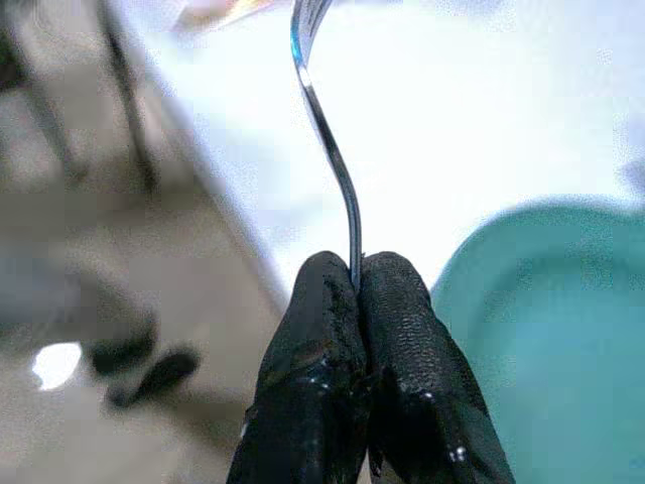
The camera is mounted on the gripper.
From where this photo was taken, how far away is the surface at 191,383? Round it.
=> 33 in
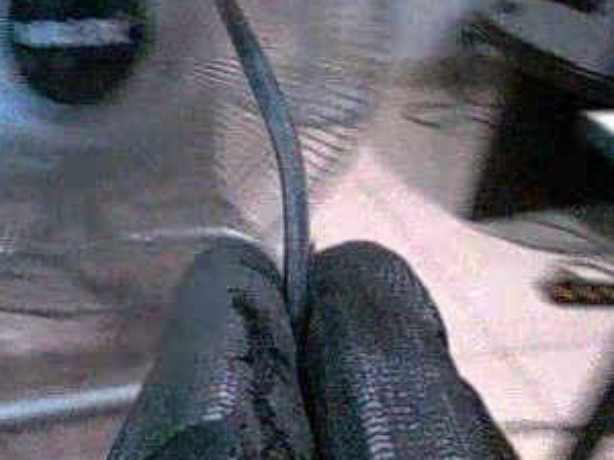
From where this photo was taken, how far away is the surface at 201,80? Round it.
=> 21 in
